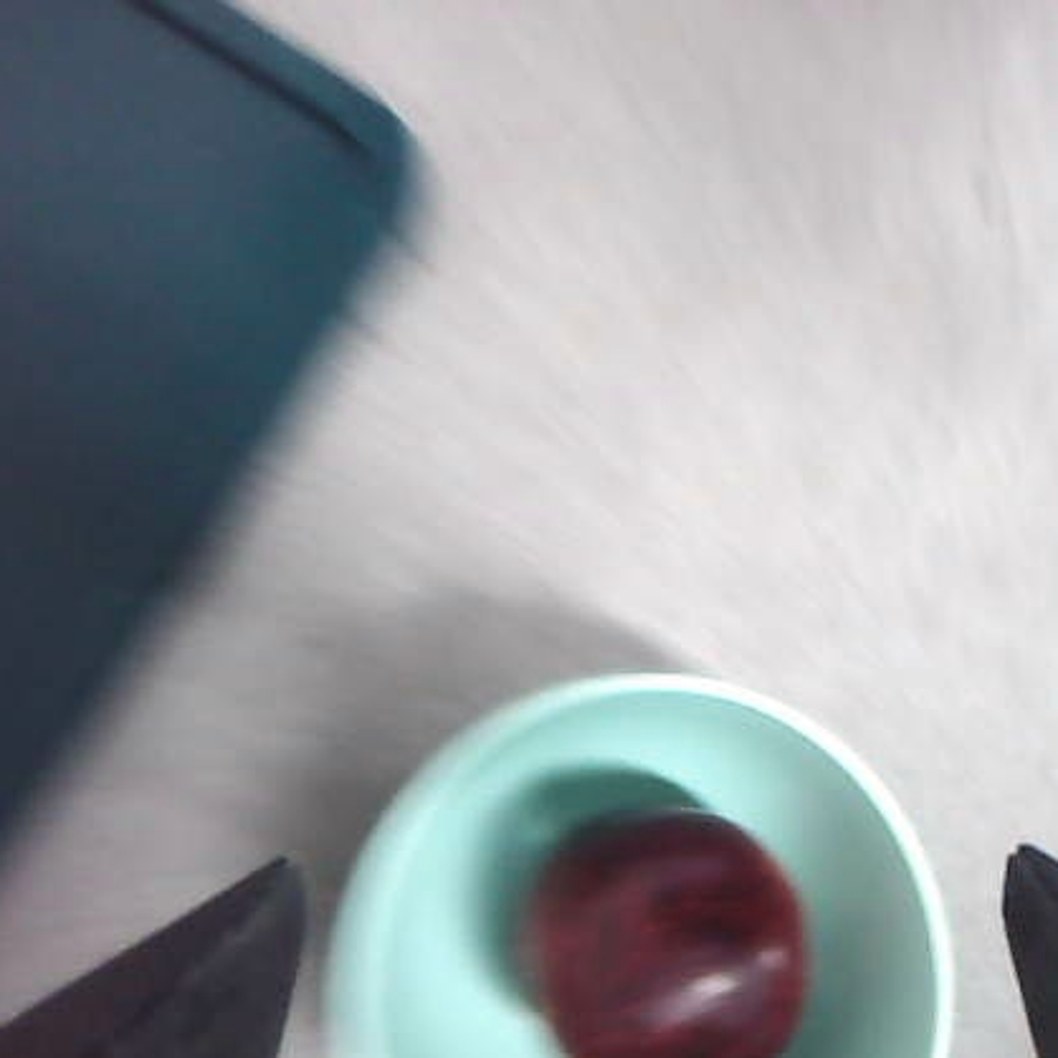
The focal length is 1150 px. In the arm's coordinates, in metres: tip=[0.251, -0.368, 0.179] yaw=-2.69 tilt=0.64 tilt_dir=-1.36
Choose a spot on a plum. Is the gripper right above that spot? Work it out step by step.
Plum: at (672, 952)
Where the gripper would land: (567, 898)
Gap right in the image ≈ 0.019 m
Gap up in the image ≈ -0.011 m
Image right, in the arm's axes = (cos(yaw), sin(yaw)) = (cos(-2.69), sin(-2.69)) = (-0.900, -0.436)
Image up, in the arm's axes = (-sin(yaw), cos(yaw)) = (0.436, -0.900)
Move = gap right × image right + gap up × image up = 0.019 × (-0.900, -0.436) + (-0.011) × (0.436, -0.900) = (-0.022, 0.002) m
Target = tip + move = (0.251, -0.368) + (-0.022, 0.002) = (0.229, -0.366) m
Distance to move = √((-0.022)² + 0.002²) = 0.022 m
Lined up (within 0.02 m)? 0.022 ≥ 0.02, so no
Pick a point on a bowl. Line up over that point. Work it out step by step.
Bowl: at (408, 945)
Where the gripper would land: (567, 898)
Gap right in the image ≈ -0.031 m
Gap up in the image ≈ -0.009 m
Image right, in the arm's axes = (cos(yaw), sin(yaw)) = (cos(-2.69), sin(-2.69)) = (-0.900, -0.436)
Image up, in the arm's axes = (-sin(yaw), cos(yaw)) = (0.436, -0.900)
Move = gap right × image right + gap up × image up = -0.031 × (-0.900, -0.436) + (-0.009) × (0.436, -0.900) = (0.024, 0.022) m
Target = tip + move = (0.251, -0.368) + (0.024, 0.022) = (0.275, -0.346) m
Distance to move = √(0.024² + 0.022²) = 0.033 m
Lined up to begin with (within 0.02 m)? 0.033 ≥ 0.02, so no
